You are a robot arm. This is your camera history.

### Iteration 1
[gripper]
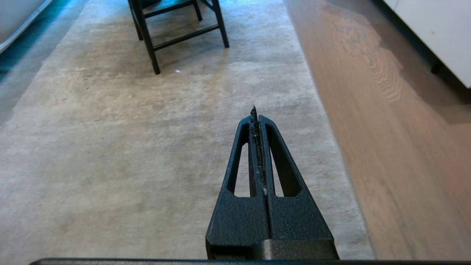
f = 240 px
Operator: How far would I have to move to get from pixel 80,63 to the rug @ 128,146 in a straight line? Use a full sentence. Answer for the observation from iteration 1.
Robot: Taking depth into account, pixel 80,63 and the rug @ 128,146 are 72.9cm apart.
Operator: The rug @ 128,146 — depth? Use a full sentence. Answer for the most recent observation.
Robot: The camera sees the rug @ 128,146 at a depth of 93.7cm.

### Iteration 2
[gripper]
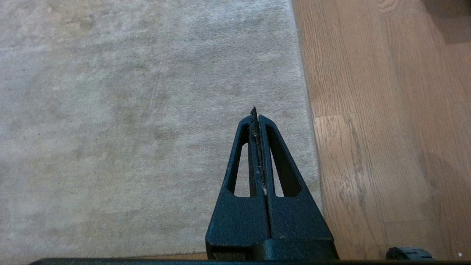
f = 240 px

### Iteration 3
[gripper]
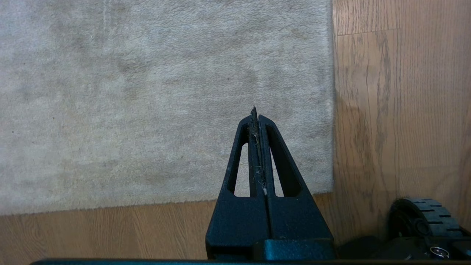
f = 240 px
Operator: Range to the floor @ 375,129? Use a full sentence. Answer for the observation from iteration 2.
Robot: The distance from the camera to the floor @ 375,129 is 65.5cm.

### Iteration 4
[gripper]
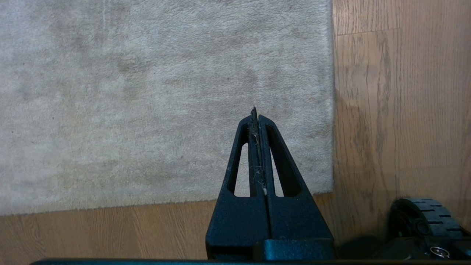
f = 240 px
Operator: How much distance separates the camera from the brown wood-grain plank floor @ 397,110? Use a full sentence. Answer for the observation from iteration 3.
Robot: The photo places the brown wood-grain plank floor @ 397,110 at a depth of 50.3cm.
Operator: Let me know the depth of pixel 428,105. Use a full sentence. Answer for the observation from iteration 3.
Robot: Pixel 428,105 sits 49.6cm from the camera.
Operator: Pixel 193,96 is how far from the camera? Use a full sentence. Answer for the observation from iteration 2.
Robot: Seen from the camera, pixel 193,96 lies at a depth of 72.0cm.
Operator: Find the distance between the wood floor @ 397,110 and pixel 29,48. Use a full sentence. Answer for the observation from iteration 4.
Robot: A string stretched from the wood floor @ 397,110 to pixel 29,48 would measure 81.6cm.
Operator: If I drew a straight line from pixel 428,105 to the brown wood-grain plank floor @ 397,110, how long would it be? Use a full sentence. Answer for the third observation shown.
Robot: Going straight from pixel 428,105 to the brown wood-grain plank floor @ 397,110 covers 6.5cm.
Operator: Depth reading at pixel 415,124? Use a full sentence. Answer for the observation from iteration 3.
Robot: The photo places pixel 415,124 at a depth of 50.5cm.
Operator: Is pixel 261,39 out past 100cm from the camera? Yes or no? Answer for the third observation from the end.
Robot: no
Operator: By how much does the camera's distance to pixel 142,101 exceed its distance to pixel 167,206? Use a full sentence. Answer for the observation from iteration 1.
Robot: Pixel 142,101 sits deeper in the scene than pixel 167,206, by 30.6cm.
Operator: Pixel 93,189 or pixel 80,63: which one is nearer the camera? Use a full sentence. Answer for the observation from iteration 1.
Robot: Between pixel 93,189 and pixel 80,63, the lens is nearest to pixel 93,189.
